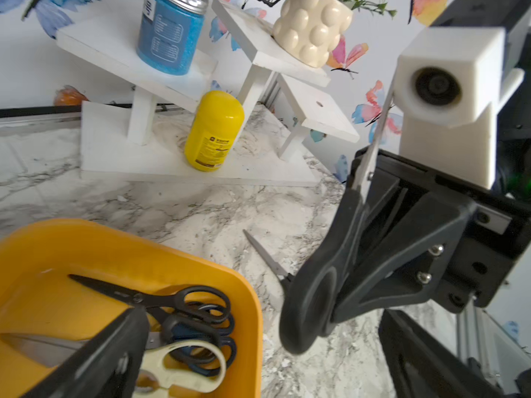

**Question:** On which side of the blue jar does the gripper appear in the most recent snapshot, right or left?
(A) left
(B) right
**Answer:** (B)

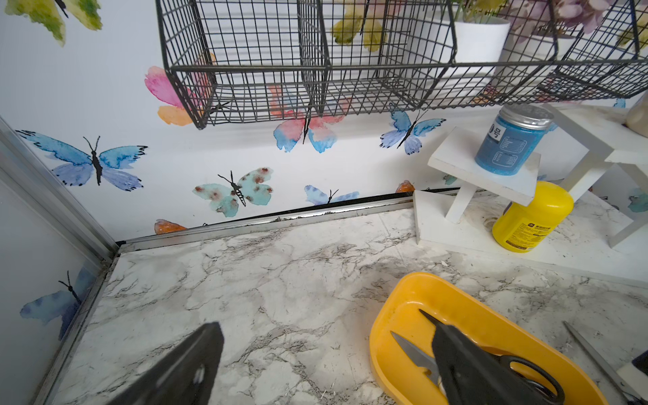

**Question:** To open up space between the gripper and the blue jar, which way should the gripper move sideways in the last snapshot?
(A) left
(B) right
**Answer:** (A)

